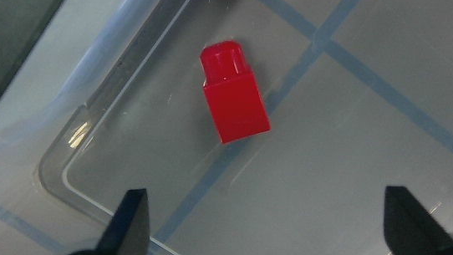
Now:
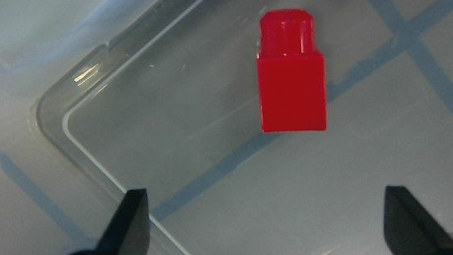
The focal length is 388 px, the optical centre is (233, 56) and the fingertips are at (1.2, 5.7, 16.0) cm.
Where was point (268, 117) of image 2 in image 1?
[223, 131]
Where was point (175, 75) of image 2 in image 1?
[146, 116]
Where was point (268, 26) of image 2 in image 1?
[207, 59]
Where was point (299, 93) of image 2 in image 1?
[242, 106]
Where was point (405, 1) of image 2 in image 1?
[312, 13]
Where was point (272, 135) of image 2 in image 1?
[233, 144]
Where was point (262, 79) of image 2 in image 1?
[211, 102]
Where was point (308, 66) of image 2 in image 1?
[243, 83]
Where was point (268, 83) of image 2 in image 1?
[216, 104]
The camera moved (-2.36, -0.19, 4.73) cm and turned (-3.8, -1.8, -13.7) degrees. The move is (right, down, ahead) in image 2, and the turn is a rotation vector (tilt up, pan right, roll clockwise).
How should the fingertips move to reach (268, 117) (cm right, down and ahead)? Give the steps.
Match in image 1: (223, 131)
Lens distortion: small
Corrected for the turn = (223, 131) rotated by (3.8, 1.8, 13.7) degrees = (221, 102)
Disparity in x = 221 − 268 = -47 px
Pixels from centre = 221 − 233 = -12 px
Depth = (focal length × move right − pixels from centre × move ahead) ÷ disparity = (388 × (-2.36) − (-12) × 4.73) ÷ (-47) = (-915.68 − (-56.76)) ÷ (-47) = -858.92 ÷ (-47) = 18.3 cm
Right of the camera = (x − centre x) × depth ÷ focal length = (268 − 233) × 18.3 ÷ 388 = 1.7 cm
Down from the camera = (y − centre y) × depth ÷ focal length = (117 − 56) × 18.3 ÷ 388 = 2.9 cm
From the fingertips = (right, down, depth) − fingertips = (1.7, 2.9, 18.3) − (1.2, 5.7, 16.0) = (0.5, -2.8, 2.3) cm
Between the fingers? no
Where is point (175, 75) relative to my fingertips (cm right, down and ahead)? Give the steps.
Match in image 1: (146, 116)
Lens distortion: small
Corrected for the turn = (146, 116) rotated by (3.8, 1.8, 13.7) degrees = (151, 69)
Disparity in x = 151 − 175 = -24 px
Pixels from centre = 151 − 233 = -82 px
Depth = (focal length × move right − pixels from centre × move ahead) ÷ disparity = (388 × (-2.36) − (-82) × 4.73) ÷ (-24) = (-915.68 − (-387.86)) ÷ (-24) = -527.82 ÷ (-24) = 22.0 cm
Right of the camera = (x − centre x) × depth ÷ focal length = (175 − 233) × 22.0 ÷ 388 = -3.3 cm
Down from the camera = (y − centre y) × depth ÷ focal length = (75 − 56) × 22.0 ÷ 388 = 1.1 cm
From the fingertips = (right, down, depth) − fingertips = (-3.3, 1.1, 22.0) − (1.2, 5.7, 16.0) = (-4.5, -4.6, 6.0) cm
Between the fingers? no
